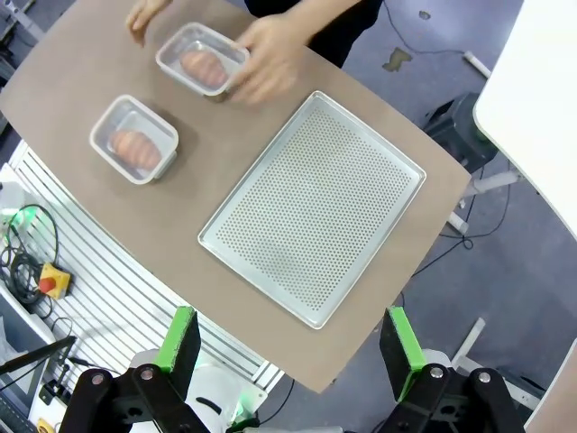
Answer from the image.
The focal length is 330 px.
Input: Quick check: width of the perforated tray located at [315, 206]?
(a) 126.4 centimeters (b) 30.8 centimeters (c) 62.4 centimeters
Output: (b)
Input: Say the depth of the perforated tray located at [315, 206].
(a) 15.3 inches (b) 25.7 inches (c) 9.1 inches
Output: (b)
